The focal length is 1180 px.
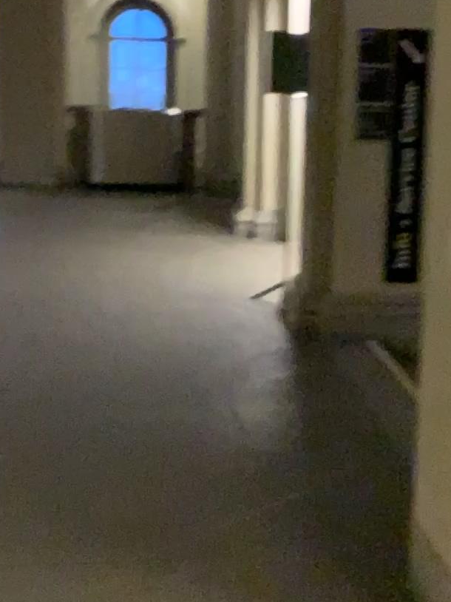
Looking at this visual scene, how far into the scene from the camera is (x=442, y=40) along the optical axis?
10.3ft

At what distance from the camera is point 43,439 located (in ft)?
16.3

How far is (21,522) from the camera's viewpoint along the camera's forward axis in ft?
13.5

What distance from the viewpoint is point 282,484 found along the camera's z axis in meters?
4.55
